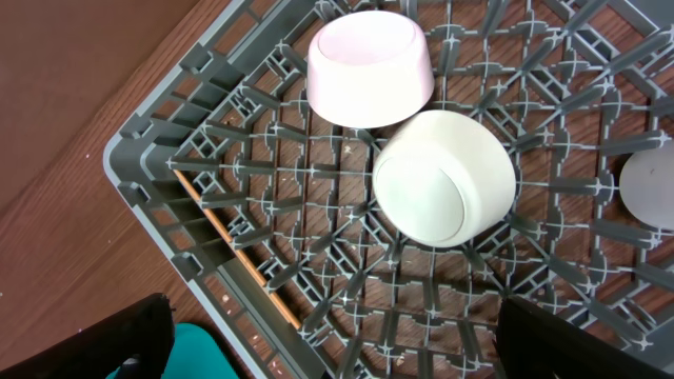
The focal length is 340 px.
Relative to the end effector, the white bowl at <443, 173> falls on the right.
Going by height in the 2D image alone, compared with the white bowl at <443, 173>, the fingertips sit lower.
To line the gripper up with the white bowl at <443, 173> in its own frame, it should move 8 centimetres right and 2 centimetres down.
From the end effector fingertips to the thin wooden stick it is 31 centimetres.
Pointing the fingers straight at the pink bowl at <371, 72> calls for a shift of 3 centimetres right and 4 centimetres up.
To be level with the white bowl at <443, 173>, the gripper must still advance 16 centimetres.
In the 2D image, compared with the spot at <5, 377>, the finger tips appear higher.
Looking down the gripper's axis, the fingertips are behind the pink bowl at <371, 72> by 21 centimetres.
